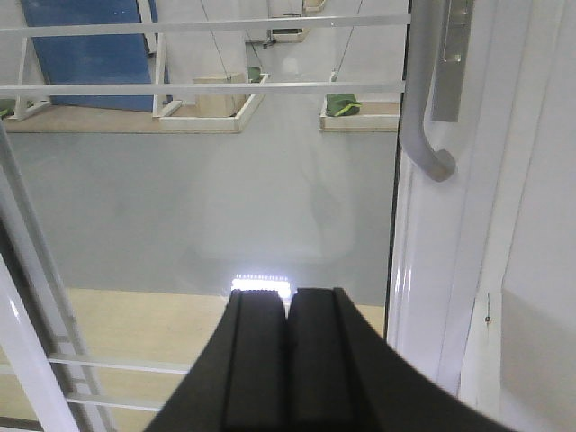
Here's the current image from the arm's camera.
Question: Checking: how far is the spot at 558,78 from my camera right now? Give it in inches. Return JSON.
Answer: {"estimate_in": 17.6}

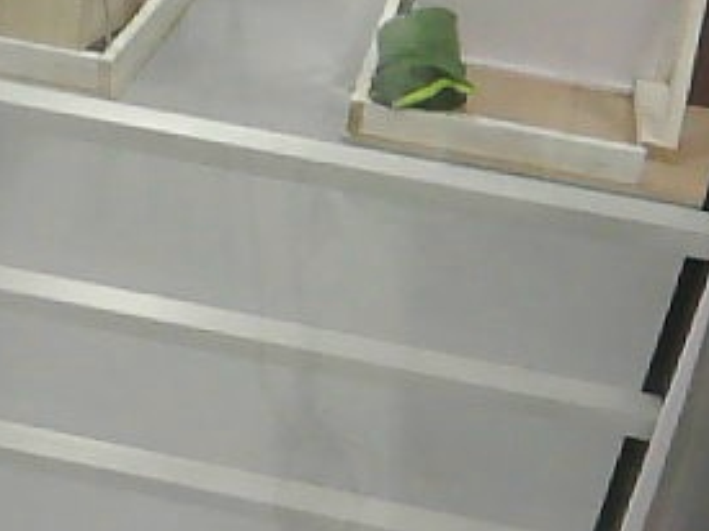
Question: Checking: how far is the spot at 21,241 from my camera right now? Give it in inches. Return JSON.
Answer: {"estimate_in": 16.0}

